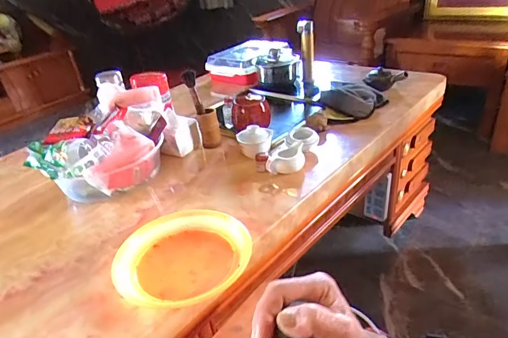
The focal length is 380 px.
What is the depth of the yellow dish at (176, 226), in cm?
64.7
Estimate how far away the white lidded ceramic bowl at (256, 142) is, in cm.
91.3
